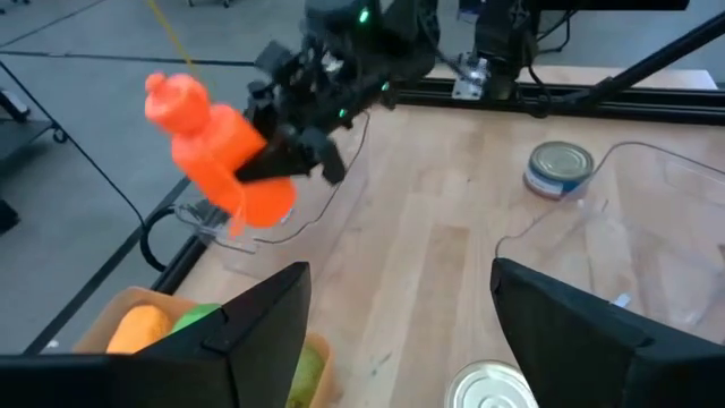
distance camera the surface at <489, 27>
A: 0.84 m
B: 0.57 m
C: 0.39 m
B
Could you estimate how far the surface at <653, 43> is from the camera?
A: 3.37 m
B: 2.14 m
B
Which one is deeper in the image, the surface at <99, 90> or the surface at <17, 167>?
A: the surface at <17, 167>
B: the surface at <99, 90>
B
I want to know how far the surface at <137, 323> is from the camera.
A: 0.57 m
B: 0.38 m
B
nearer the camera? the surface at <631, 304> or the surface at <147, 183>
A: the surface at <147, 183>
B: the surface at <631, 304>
B
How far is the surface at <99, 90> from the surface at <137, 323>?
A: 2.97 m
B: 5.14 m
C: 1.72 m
A
